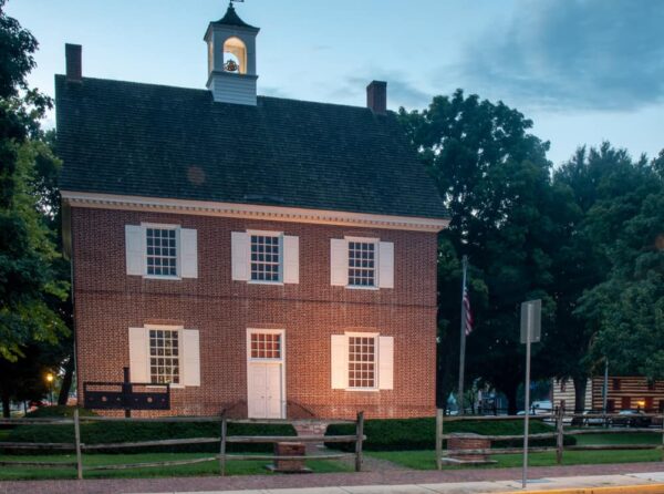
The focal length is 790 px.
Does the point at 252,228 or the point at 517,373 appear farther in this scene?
the point at 517,373

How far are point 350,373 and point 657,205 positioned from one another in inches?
551

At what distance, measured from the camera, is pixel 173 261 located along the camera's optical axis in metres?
26.1

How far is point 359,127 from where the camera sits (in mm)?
32062

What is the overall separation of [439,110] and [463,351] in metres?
15.4

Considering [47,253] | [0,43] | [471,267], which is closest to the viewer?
[0,43]

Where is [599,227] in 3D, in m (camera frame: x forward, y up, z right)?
(35.38, 0.86, 11.92)

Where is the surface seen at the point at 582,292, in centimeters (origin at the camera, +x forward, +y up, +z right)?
(3978, -230, 1257)

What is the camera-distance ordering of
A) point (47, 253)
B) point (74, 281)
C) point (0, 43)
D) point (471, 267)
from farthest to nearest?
point (471, 267) > point (47, 253) > point (74, 281) > point (0, 43)

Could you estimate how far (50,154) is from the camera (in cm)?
2969

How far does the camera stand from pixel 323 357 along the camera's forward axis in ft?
89.0

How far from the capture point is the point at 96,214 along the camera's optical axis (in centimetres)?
2517

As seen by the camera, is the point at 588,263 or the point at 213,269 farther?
the point at 588,263

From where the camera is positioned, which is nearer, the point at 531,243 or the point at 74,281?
the point at 74,281

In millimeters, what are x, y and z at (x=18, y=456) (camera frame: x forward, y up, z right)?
(16922, -4474, -6693)

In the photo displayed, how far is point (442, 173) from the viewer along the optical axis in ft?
131

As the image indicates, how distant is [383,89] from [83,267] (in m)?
14.9

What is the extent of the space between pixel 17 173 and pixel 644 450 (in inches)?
829

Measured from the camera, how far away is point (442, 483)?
14539 mm

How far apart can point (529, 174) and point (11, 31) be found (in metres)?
25.6

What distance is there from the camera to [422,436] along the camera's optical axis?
813 inches

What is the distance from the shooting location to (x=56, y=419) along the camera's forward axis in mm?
15328

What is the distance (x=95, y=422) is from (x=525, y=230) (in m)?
23.8
